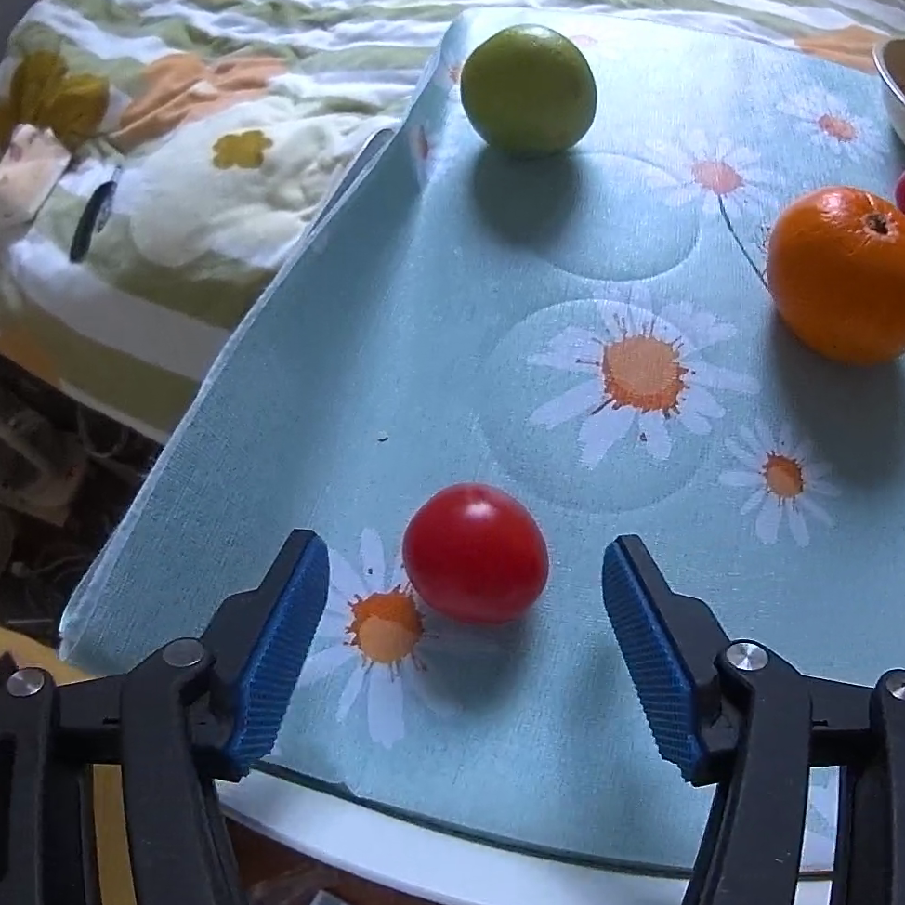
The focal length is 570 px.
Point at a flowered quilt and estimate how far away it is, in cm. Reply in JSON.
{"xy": [211, 69], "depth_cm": 69.0}
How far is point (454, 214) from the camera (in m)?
0.20
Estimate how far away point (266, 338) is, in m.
0.13
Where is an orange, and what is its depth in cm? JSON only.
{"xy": [851, 279], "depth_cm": 12.9}
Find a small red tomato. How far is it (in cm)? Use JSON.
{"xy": [474, 547], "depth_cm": 11.7}
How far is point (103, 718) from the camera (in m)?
0.06
